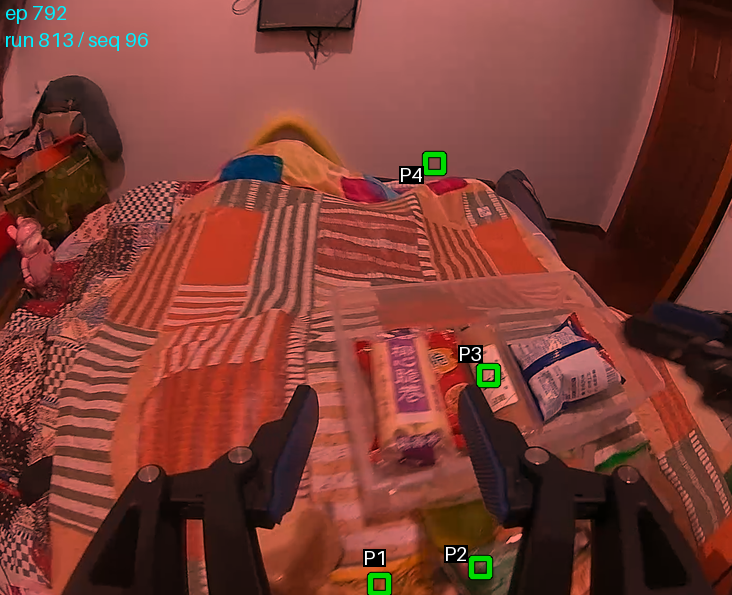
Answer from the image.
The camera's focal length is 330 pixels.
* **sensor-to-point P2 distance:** 13.9 cm.
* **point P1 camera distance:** 13.4 cm.
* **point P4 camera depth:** 152.6 cm.
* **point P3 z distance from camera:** 24.0 cm.
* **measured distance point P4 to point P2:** 164.6 cm.
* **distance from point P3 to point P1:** 17.4 cm.
